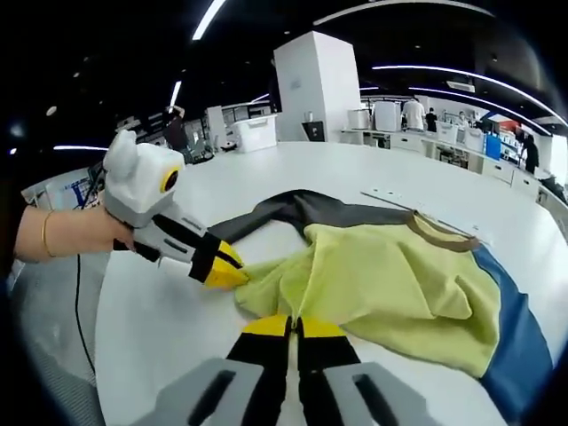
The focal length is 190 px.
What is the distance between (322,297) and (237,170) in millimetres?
696

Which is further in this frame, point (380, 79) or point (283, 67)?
point (380, 79)

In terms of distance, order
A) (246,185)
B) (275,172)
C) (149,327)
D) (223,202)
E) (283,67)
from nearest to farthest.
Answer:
(149,327) → (223,202) → (246,185) → (275,172) → (283,67)

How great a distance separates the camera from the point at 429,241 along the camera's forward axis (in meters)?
0.209

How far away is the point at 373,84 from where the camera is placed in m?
4.363

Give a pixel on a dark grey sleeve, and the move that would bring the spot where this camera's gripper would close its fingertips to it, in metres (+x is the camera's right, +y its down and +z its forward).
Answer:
(294, 209), offset (-0.006, -0.089, 0.192)

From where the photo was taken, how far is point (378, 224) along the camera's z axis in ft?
0.867

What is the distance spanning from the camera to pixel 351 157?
670 mm

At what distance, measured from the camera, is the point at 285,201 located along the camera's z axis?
0.341 meters

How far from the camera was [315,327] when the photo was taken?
0.092 m

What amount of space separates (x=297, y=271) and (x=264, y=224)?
0.569 feet

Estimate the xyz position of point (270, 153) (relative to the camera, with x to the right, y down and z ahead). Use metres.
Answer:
(-0.111, -0.401, 0.944)

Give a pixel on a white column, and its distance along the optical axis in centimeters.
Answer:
[315,83], 208.4 centimeters

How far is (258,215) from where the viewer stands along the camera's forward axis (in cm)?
32.2

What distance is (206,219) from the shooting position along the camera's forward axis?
0.367m

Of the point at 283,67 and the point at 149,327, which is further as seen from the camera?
the point at 283,67

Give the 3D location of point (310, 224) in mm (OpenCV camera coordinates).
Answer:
(28, -7, 267)

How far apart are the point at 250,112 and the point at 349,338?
6.605 meters

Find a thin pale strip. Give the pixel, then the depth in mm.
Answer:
[390,196], 347 mm

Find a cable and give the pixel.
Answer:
(77, 293)

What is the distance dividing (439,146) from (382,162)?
386.3cm
